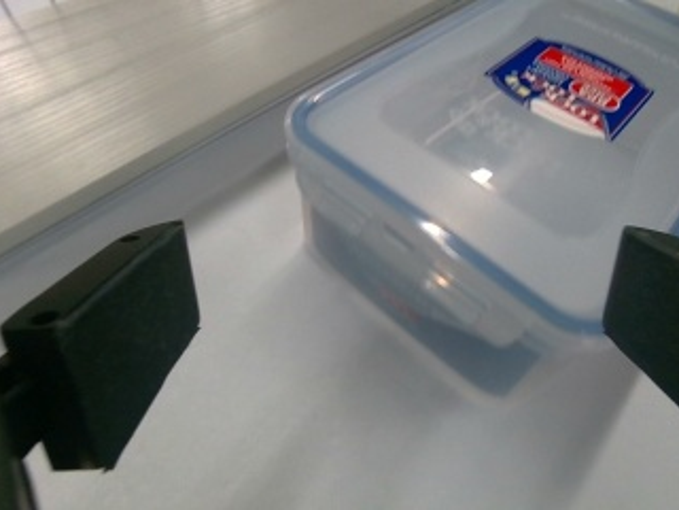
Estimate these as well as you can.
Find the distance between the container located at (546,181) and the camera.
14.2cm
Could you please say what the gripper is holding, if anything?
It doesn't appear to be holding anything.
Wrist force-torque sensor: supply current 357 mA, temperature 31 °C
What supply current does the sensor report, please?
357 mA
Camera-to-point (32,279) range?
19.1cm
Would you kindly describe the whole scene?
A transparent plastic container with a blue-rimmed lid and a red, white and blue label rests on a plain white surface. Two dark gripper fingers reach in from the left and right edges. A pale surface with a wood-like grain is visible at the upper left.
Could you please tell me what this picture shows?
A clear plastic food container with a blue-edged lid sits on a white surface between two dark gripper fingers.
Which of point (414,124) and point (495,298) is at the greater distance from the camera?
Point (414,124)
